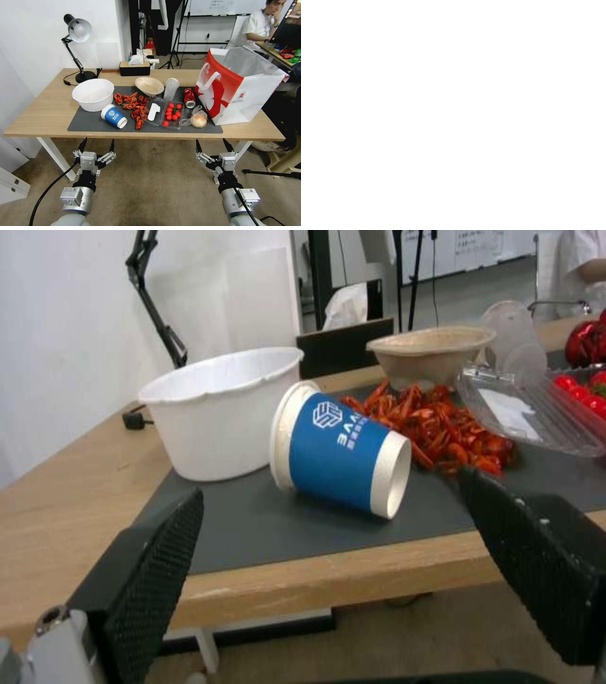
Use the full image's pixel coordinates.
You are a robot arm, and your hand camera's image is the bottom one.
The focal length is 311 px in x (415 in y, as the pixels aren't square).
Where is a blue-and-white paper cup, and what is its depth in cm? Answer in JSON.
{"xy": [338, 454], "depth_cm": 26.6}
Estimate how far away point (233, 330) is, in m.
0.807
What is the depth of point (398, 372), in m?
0.510
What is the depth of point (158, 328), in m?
0.696
